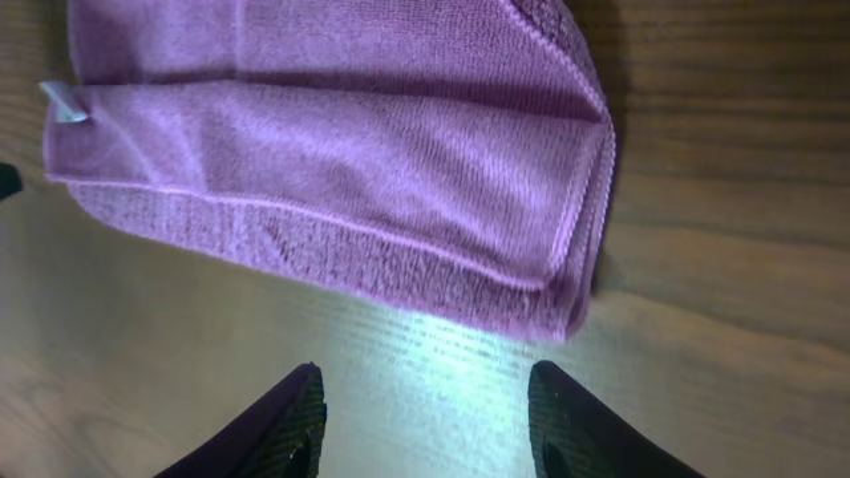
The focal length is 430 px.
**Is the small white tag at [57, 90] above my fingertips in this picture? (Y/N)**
Y.

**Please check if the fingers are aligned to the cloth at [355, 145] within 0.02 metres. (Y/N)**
N

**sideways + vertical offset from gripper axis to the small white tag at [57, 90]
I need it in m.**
Correction is 0.205 metres to the left and 0.046 metres up.

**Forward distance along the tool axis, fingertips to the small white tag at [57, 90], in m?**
Around 0.178 metres to go.

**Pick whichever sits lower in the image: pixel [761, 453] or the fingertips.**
Pixel [761, 453] is lower in the image.

